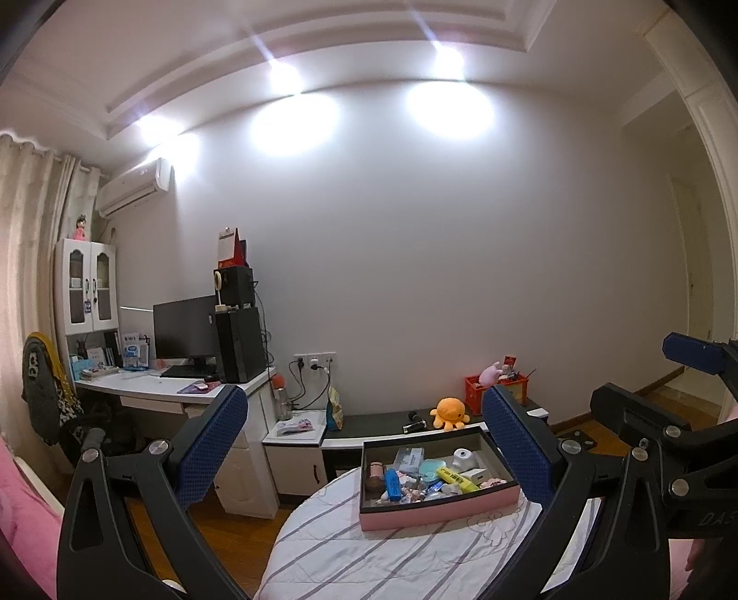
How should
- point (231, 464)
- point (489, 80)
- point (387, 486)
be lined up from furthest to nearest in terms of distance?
point (489, 80)
point (231, 464)
point (387, 486)

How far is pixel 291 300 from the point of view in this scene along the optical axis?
5.204 feet

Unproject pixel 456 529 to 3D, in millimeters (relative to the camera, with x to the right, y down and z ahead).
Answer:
(153, 364, 332)

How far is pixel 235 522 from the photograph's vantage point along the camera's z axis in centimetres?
103.8

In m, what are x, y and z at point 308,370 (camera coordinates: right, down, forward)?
(-0.301, 0.381, 1.570)

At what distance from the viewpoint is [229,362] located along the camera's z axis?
4.151 ft

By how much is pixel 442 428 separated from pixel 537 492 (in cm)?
136.0

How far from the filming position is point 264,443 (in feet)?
3.995

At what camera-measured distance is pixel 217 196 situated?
160.9cm

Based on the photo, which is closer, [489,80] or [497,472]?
[497,472]

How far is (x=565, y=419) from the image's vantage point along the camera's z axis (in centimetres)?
151.0

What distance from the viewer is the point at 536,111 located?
57.65 inches

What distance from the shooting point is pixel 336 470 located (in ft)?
4.002

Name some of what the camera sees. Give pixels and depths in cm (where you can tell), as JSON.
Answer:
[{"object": "pink box", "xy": [438, 510], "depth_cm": 35.9}, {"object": "striped white cloth", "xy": [369, 554]}, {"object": "yellow highlighter", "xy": [457, 479], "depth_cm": 42.2}, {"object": "chair", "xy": [46, 397]}, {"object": "blue tube", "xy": [392, 483], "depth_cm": 43.2}]

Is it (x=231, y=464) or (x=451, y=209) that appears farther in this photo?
(x=451, y=209)

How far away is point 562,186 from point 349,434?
2063 millimetres

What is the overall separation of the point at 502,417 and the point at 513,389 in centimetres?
150.3

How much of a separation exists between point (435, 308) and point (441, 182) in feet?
2.438
